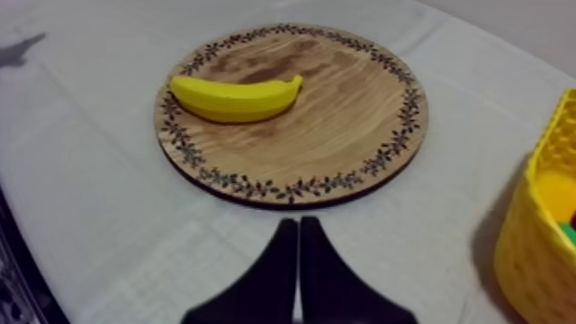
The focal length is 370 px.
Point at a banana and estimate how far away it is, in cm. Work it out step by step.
Pixel: (223, 102)
Edges: (177, 99), (295, 98)
Span in the image = √((295 - 177)² + (99 - 98)²) = 118 px
Physical span ≈ 12.4 cm
Depth = focal length · physical span / span in the image = 370 · 12.4 / 118 = 38.9 cm
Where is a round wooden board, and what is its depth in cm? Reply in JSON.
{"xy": [299, 160], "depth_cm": 34.2}
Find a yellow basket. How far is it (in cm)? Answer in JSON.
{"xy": [559, 291], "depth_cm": 19.2}
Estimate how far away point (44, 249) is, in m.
0.257
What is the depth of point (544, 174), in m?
0.340
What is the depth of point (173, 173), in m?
0.328
